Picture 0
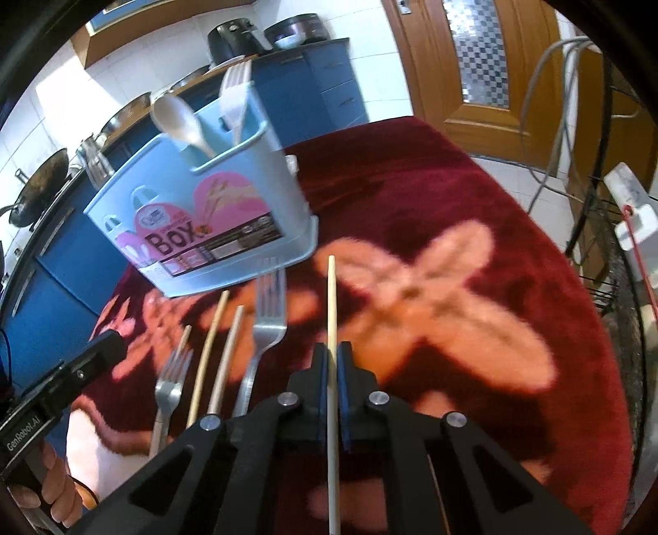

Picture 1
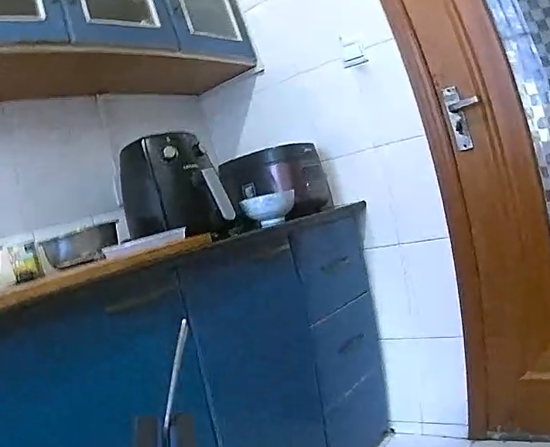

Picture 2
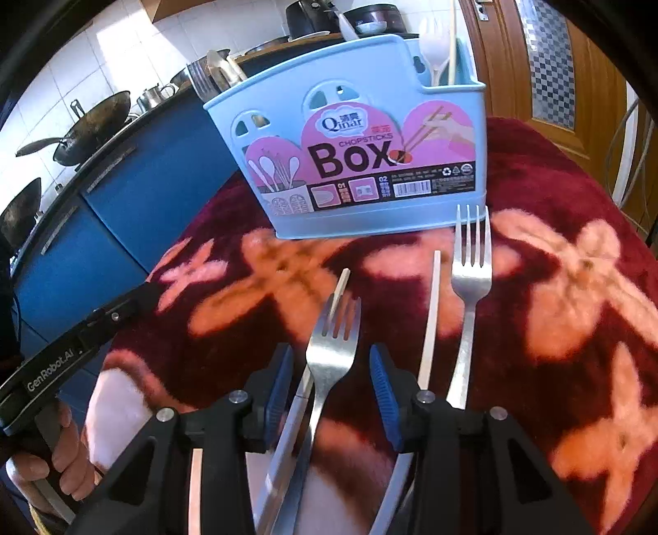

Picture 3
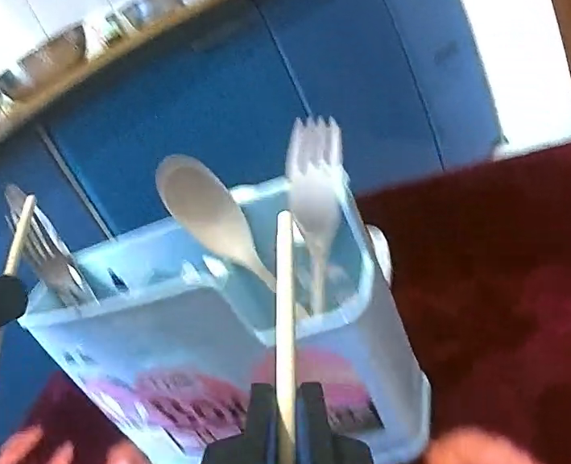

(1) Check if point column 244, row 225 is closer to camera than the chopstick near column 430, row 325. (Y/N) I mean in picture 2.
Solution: N.
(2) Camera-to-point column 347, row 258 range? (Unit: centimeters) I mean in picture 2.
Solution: I'd say 17.8 centimeters.
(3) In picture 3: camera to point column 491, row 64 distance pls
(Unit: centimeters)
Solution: Approximately 145.3 centimeters.
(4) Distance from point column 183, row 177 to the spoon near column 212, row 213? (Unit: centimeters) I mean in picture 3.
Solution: Roughly 2.2 centimeters.
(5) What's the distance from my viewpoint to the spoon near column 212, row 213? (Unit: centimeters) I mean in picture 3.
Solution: Approximately 23.5 centimeters.
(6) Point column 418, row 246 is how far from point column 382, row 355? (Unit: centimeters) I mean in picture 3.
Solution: roughly 19.4 centimeters
